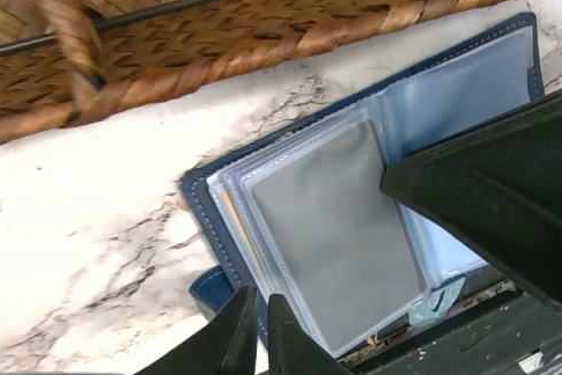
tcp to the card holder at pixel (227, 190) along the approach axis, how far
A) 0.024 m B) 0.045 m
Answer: B
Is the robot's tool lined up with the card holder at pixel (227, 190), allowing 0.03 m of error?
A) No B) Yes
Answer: B
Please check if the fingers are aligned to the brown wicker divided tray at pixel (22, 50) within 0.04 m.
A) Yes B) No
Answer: B
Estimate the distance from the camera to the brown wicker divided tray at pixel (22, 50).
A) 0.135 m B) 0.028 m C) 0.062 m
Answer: A
